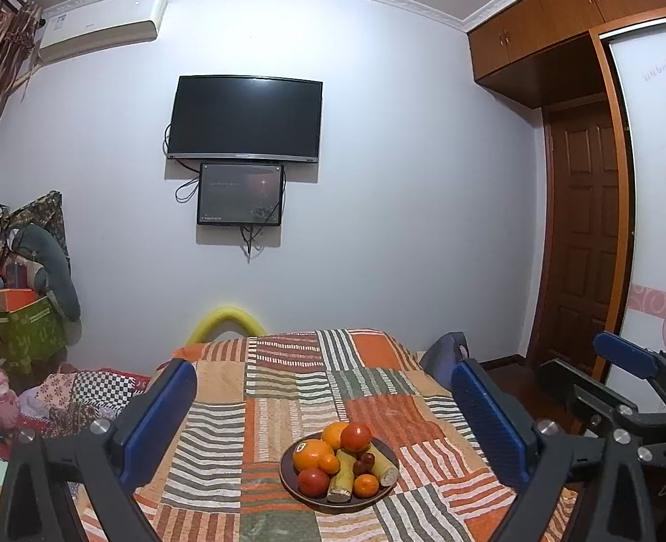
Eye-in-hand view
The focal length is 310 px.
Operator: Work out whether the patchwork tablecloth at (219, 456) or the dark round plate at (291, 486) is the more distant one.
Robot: patchwork tablecloth
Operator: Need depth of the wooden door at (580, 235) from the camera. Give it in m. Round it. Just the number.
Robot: 1.6
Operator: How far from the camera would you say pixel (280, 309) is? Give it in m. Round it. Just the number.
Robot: 1.5
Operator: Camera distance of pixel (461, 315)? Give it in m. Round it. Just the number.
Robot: 1.8
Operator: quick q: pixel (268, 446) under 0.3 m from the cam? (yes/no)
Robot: No.
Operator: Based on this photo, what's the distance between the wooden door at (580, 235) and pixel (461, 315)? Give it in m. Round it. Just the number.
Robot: 1.0
